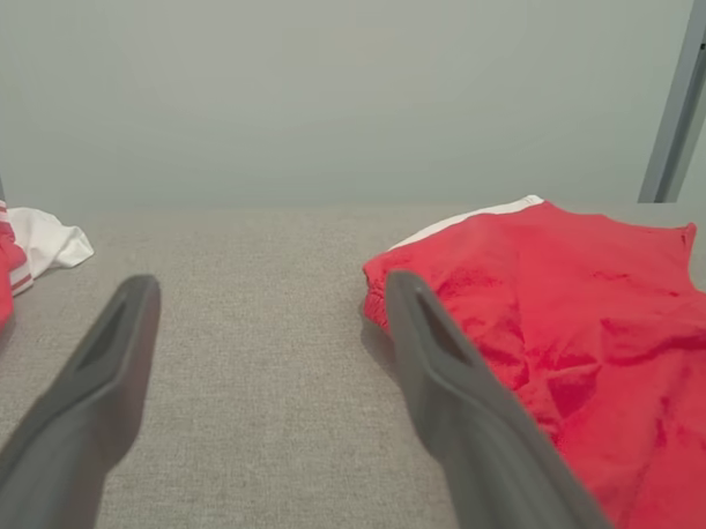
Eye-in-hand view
<question>Can you tell how much farther the camera is from the point at x=506, y=165 than from the point at x=283, y=258? No need to be exact.</question>
<answer>Approximately 43 cm.</answer>
<question>quick check: the point at x=27, y=345 or the point at x=139, y=9 closer to cam?</question>
<answer>The point at x=27, y=345.</answer>
<question>Can you tell how far the point at x=194, y=433 is from the camera? No need to be exact.</question>
<answer>Approximately 26 cm.</answer>
<question>distance from camera to the point at x=258, y=482? No need to be exact.</question>
<answer>Approximately 24 cm.</answer>
<question>Estimate the distance from the camera to the point at x=49, y=166. No need to be exact.</question>
<answer>Approximately 74 cm.</answer>
<question>Please compute the straight-line distance between the point at x=506, y=165 and the point at x=258, y=482. No need to be exact.</question>
<answer>Approximately 69 cm.</answer>
<question>In the actual world, the point at x=49, y=166 is how far from the point at x=139, y=9? No need to be exact.</question>
<answer>Approximately 25 cm.</answer>
